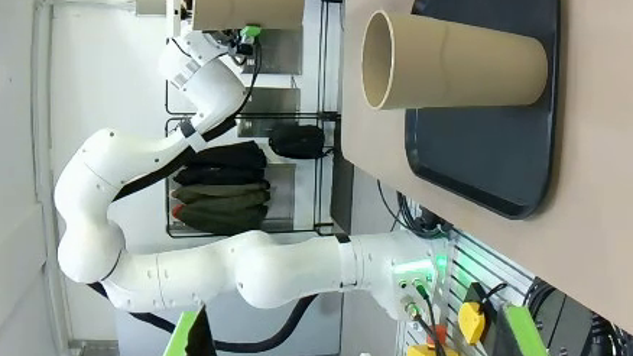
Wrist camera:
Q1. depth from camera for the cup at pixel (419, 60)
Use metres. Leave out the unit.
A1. 0.406

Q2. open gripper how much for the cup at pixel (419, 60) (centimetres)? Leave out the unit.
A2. 7.2

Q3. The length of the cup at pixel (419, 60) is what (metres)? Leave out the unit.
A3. 0.174

